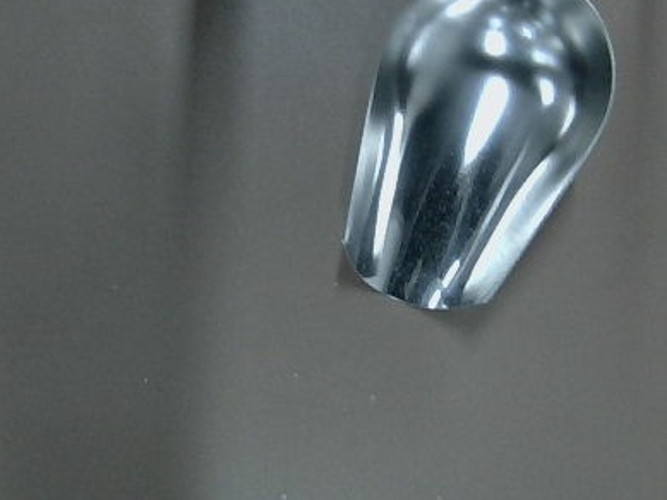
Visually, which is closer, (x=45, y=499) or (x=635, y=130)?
(x=45, y=499)

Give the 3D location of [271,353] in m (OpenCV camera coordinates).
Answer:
(-0.028, 0.047, 0.354)

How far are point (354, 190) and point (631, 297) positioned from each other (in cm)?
13.8

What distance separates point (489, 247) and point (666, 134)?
104 mm

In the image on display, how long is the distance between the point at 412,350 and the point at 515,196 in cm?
8.2

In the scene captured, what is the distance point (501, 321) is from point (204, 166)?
0.497 ft

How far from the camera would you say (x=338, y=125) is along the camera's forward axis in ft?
1.188

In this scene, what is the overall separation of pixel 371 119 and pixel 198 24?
0.090 meters

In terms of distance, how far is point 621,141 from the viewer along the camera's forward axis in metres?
0.371

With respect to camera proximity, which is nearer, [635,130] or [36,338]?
[36,338]

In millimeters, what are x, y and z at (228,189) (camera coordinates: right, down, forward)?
(-47, -27, 357)

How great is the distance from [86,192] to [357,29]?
0.470ft

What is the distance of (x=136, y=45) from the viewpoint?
358 mm

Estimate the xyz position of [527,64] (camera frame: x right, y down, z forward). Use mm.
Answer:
(83, -80, 343)

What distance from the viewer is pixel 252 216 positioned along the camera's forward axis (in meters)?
0.357

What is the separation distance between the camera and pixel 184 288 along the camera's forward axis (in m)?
0.353

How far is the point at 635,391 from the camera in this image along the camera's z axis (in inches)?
14.36

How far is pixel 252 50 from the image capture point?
1.185 feet

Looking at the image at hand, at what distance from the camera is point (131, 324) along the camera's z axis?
1.149ft

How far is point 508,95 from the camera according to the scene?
0.343 meters
